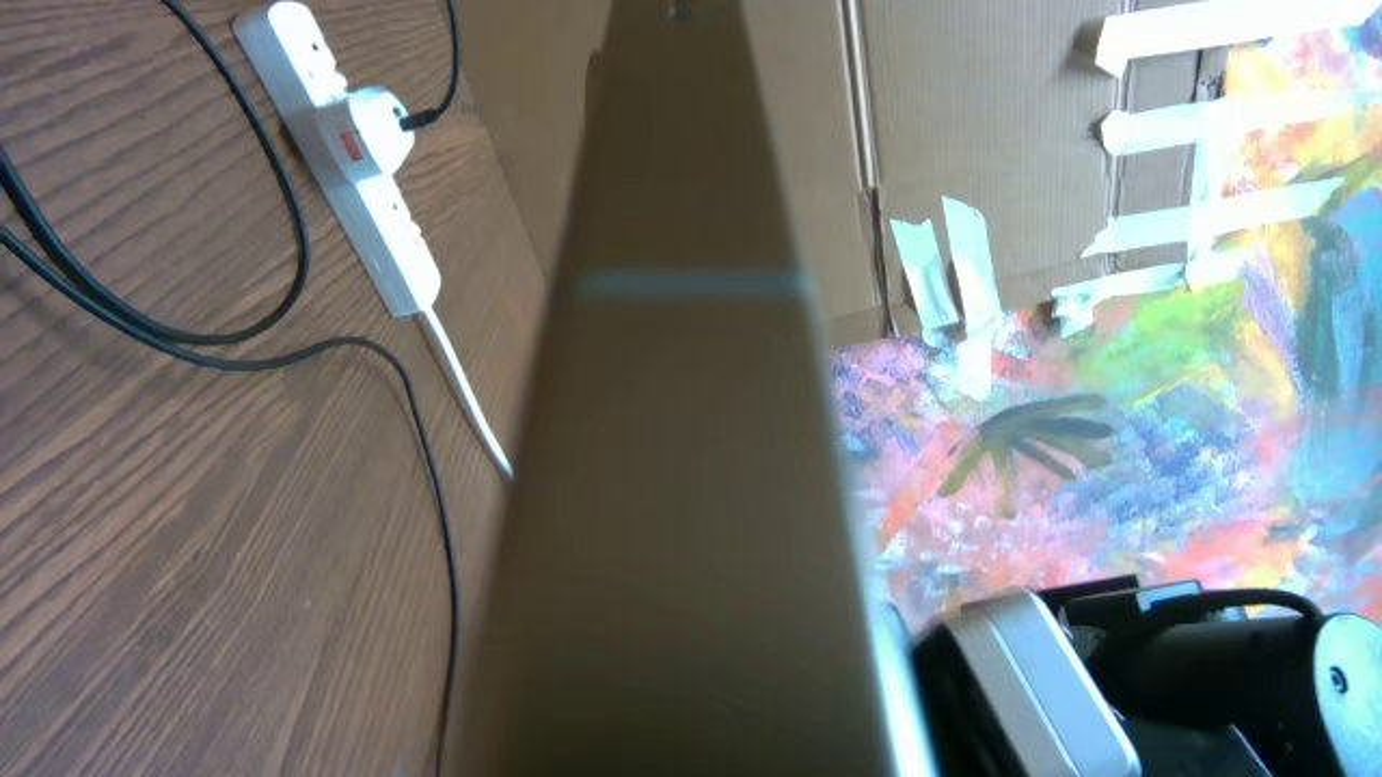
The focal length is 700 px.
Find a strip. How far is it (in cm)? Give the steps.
Location: (1283, 203)
Edge pixels: (1093, 239), (1326, 197)
Apparent span = sqrt((1326 - 1093)^2 + (239 - 197)^2) = 237 px
True span ≈ 31.7 cm
Distance = focal length * true span / apparent span = 700 * 31.7 / 237 = 93.6 cm
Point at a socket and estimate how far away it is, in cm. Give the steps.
Location: (353, 141)
Edge pixels: (314, 173), (399, 126)
Apparent span = sqrt((399 - 314)^2 + (173 - 126)^2) = 97 px
True span ≈ 6.2 cm
Distance = focal length * true span / apparent span = 700 * 6.2 / 97 = 44.7 cm
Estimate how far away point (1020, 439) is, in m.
1.15
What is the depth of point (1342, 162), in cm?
91.8
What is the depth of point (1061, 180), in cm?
90.9
